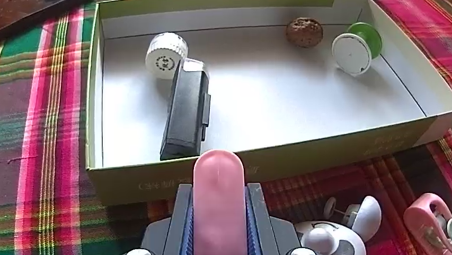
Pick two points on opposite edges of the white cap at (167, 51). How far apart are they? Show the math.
Real size ≈ 3.2 cm
Endpoints: (153, 76), (177, 34)
Size in pixels = √((177 - 153)² + (76 - 34)²) = 48 px
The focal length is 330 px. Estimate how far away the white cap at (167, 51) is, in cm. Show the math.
Depth = focal length · real size / size in pixels = 330 · 3.2 / 48 = 22.0 cm
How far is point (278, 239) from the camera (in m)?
0.09
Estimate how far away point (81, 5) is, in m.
0.28
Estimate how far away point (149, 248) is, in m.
0.08
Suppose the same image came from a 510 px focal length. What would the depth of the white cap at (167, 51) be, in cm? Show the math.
Depth = focal length · real size / size in pixels = 510 · 3.2 / 48 = 34.0 cm
